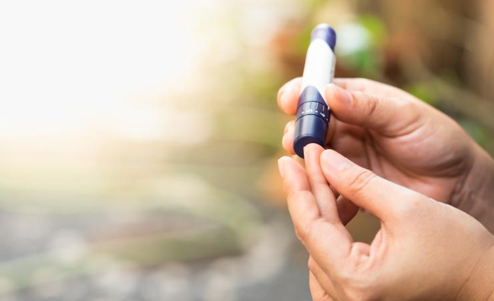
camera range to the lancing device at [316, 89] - 51 cm
